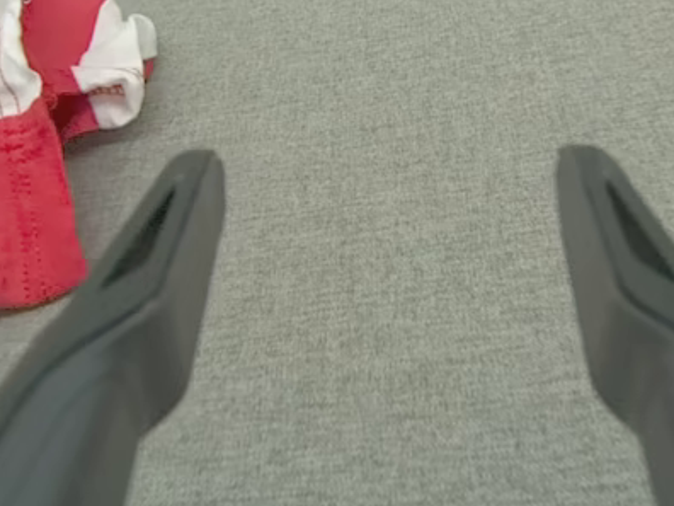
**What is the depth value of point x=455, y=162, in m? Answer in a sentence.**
Along the camera's viewing axis, point x=455, y=162 is 0.247 m out.

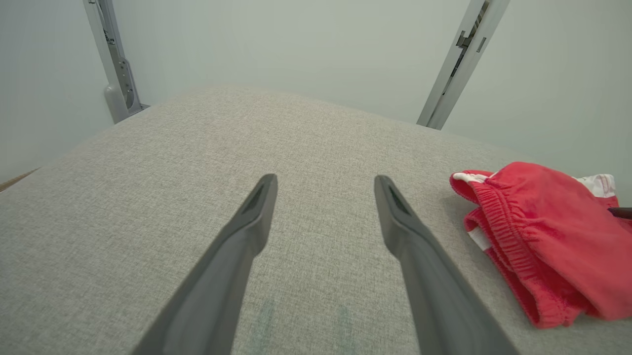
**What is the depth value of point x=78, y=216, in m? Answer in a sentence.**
Along the camera's viewing axis, point x=78, y=216 is 0.180 m out.

